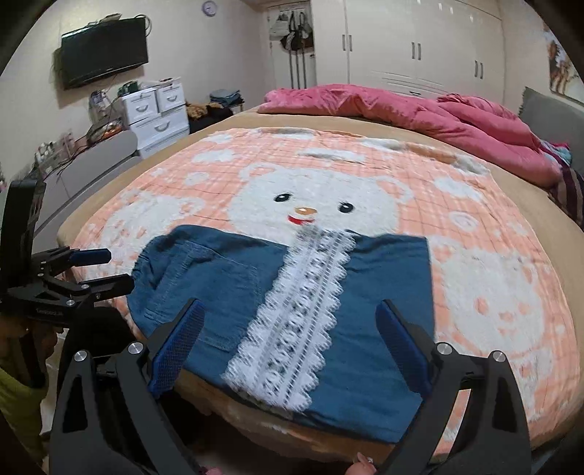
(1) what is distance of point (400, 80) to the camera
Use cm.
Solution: 180.2 centimetres from the camera.
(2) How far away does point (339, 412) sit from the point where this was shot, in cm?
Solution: Approximately 13.5 centimetres.
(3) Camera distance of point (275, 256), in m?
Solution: It's about 0.256 metres away.
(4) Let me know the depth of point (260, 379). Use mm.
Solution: About 152 millimetres.
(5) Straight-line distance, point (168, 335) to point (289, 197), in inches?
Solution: It's about 13.4 inches.
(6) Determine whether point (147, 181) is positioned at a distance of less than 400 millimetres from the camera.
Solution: No
